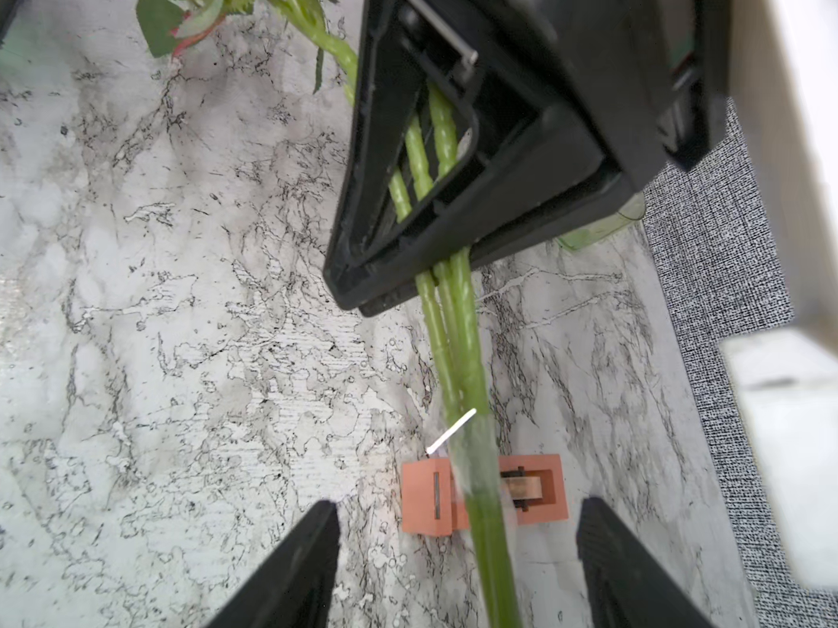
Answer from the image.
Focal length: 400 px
In this image, the depth of the orange tape dispenser at <425, 494> is roughly 11 inches.
In this image, the orange tape dispenser at <425, 494> sits on the gripper's left.
